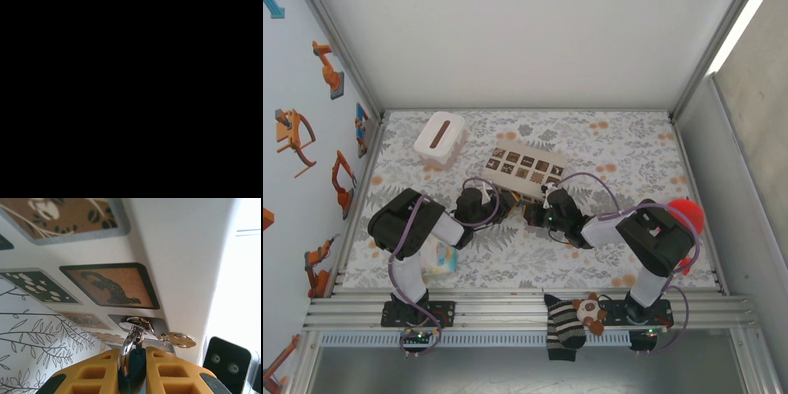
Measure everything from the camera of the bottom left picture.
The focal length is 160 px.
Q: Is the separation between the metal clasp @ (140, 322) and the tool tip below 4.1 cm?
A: yes
